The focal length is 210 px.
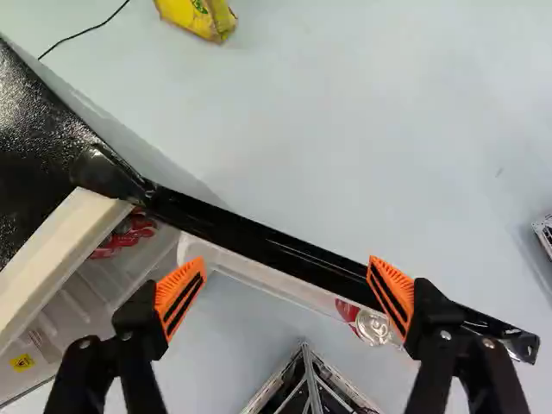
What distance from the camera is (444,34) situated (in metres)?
1.205

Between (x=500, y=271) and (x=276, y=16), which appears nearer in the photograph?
(x=500, y=271)

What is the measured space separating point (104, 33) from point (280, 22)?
1.084 meters

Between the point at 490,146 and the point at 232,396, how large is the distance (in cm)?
181.4

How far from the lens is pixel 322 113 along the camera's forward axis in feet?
3.737

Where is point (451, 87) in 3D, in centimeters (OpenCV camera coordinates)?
(96.0, -73.7, 116.0)

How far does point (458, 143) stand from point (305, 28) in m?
1.098

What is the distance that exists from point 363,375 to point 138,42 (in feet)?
7.110

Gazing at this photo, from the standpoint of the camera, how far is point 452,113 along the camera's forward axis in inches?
44.78

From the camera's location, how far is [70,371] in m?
0.087

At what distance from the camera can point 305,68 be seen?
1.178m

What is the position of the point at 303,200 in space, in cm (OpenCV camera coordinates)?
(9.8, -7.9, 106.7)

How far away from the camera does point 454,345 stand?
100mm

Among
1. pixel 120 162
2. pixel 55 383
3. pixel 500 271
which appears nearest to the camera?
pixel 55 383

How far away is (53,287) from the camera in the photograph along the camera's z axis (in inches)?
9.11

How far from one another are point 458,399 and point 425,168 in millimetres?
1120

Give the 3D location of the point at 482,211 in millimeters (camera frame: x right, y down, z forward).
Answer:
(1029, -21, 1053)

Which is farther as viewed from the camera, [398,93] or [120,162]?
[398,93]

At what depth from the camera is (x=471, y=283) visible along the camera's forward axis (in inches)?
39.34

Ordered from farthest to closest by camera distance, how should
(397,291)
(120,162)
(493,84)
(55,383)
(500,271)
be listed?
(493,84)
(500,271)
(120,162)
(397,291)
(55,383)

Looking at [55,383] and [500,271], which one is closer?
[55,383]

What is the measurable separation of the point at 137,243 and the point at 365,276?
655mm

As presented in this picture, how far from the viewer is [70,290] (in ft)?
1.780
